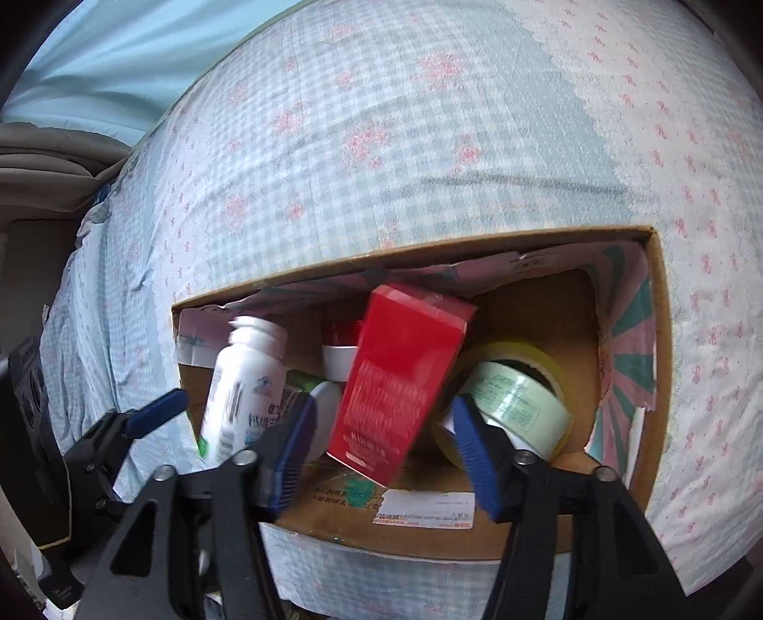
To protect a centred gripper from the brown cardboard box @ (549, 313), on which side should a bumper pad go, right or left? Right
Hit the yellow tape roll from its right side, as seen in the image: would it move toward the picture's middle? Yes
